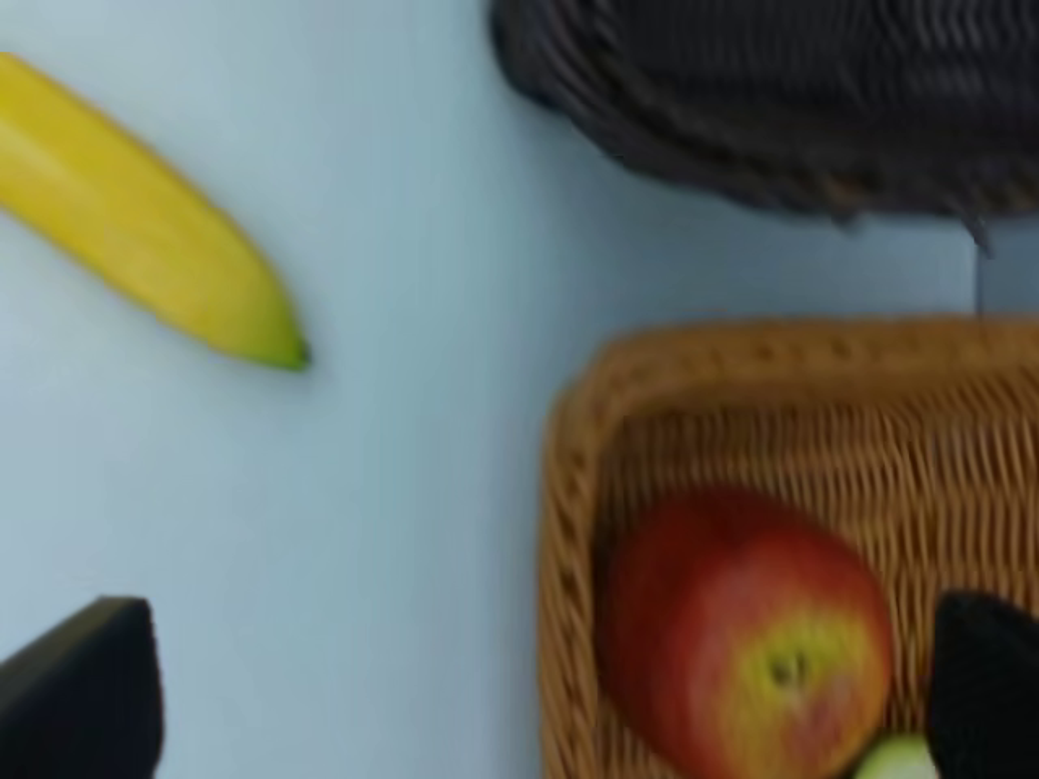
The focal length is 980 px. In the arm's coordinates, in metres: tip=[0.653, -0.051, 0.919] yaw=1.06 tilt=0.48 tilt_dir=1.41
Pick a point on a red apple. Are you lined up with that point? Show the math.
Red apple: at (747, 633)
Where the gripper would land: (258, 380)
Gap right in the picture ≈ 0.101 m
Gap up in the picture ≈ -0.059 m
Picture right, in the arm's axes = (cos(yaw), sin(yaw)) = (cos(1.06), sin(1.06)) = (0.489, 0.872)
Picture up, in the arm's axes = (-sin(yaw), cos(yaw)) = (-0.872, 0.489)
Move = gap right × picture right + gap up × picture up = 0.101 × (0.489, 0.872) + (-0.059) × (-0.872, 0.489) = (0.101, 0.059) m
Goal = tip + move = (0.653, -0.051) + (0.101, 0.059) = (0.754, 0.008) m
Distance to move = √(0.101² + 0.059²) = 0.117 m
Lined up (within 0.02 m)? 0.117 ≥ 0.02, so no
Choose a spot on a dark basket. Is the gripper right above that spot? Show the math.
Dark basket: at (763, 98)
Where the gripper would land: (258, 380)
Gap right in the picture ≈ 0.165 m
Gap up in the picture ≈ 0.079 m
Picture right, in the arm's axes = (cos(yaw), sin(yaw)) = (cos(1.06), sin(1.06)) = (0.489, 0.872)
Picture up, in the arm's axes = (-sin(yaw), cos(yaw)) = (-0.872, 0.489)
Move = gap right × picture right + gap up × picture up = 0.165 × (0.489, 0.872) + 0.079 × (-0.872, 0.489) = (0.012, 0.183) m
Goal = tip + move = (0.653, -0.051) + (0.012, 0.183) = (0.665, 0.132) m
Distance to move = √(0.012² + 0.183²) = 0.183 m
Lined up (within 0.02 m)? 0.183 ≥ 0.02, so no
